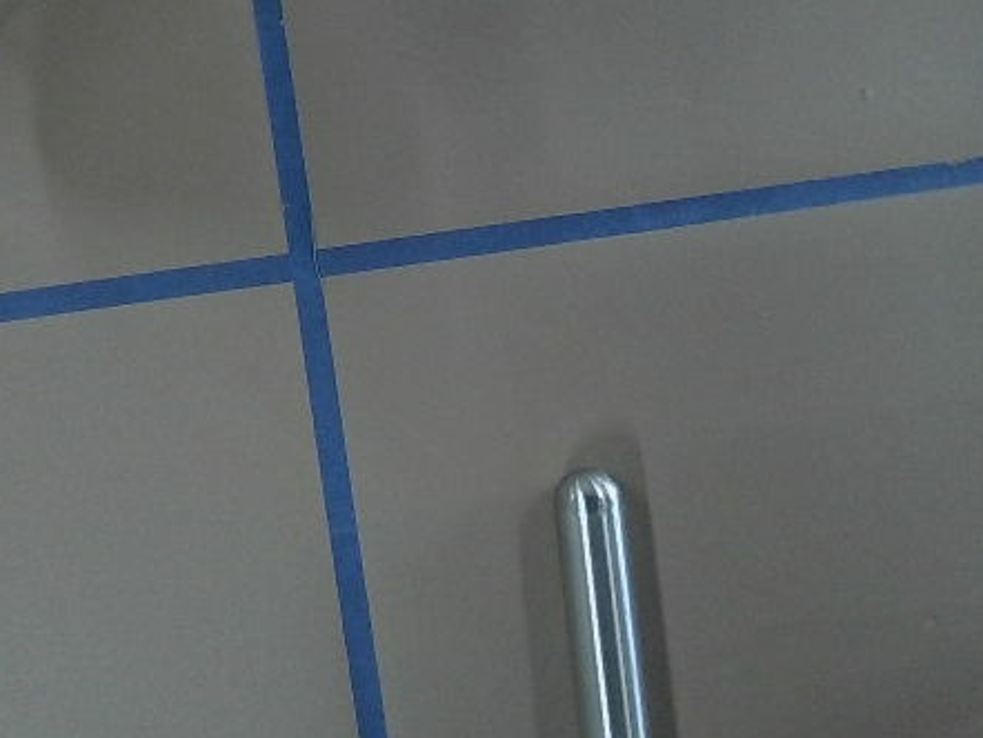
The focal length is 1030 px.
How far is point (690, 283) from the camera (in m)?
0.366
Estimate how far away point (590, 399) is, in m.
0.365
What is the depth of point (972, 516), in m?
0.375
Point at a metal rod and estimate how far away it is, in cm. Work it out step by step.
Position in the image: (603, 627)
Edge pixels: (574, 654), (640, 647)
Span in the image = √((640 - 574)² + (654 - 647)²) = 66 px
Actual span ≈ 2.3 cm
Distance = focal length × actual span / span in the image = 1030 × 2.3 / 66 = 35.9 cm
